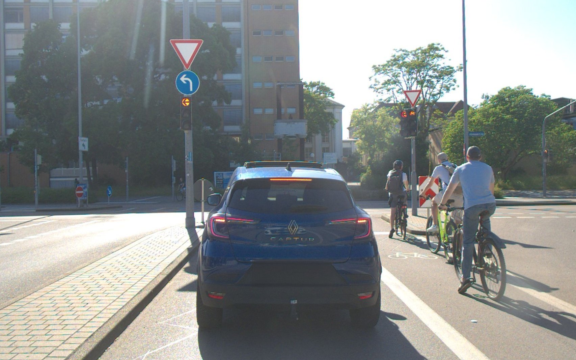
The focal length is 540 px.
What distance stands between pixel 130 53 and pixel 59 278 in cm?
4526

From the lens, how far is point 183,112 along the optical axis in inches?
2429

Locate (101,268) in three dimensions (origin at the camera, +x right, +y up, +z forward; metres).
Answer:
(-2.70, -1.22, 7.90)

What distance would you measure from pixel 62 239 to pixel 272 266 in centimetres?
989

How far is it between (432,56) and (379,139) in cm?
1434

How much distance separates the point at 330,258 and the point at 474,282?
134 inches

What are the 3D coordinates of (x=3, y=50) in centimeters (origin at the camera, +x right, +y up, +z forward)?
(-4057, 1764, 7711)

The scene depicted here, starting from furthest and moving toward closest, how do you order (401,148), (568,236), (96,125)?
(96,125) → (401,148) → (568,236)

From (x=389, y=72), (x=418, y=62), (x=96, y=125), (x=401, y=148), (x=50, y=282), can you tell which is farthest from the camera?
(x=389, y=72)

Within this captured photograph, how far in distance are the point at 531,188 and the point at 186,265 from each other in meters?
41.1

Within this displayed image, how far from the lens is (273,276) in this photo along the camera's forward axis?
15.9 ft

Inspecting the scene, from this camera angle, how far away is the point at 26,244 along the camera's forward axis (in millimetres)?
12453

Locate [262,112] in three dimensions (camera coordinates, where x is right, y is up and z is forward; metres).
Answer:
(-3.80, 9.34, 79.50)

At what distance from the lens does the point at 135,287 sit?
21.7ft

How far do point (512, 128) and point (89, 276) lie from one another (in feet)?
130

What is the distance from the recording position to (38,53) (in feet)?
163

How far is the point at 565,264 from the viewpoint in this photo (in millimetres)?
9091

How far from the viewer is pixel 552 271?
8.51 meters

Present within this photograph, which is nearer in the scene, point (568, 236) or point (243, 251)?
point (243, 251)

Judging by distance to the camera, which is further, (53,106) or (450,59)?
(450,59)

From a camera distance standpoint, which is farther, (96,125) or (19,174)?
(19,174)

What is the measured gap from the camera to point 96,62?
49509mm

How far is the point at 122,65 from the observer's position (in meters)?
49.1
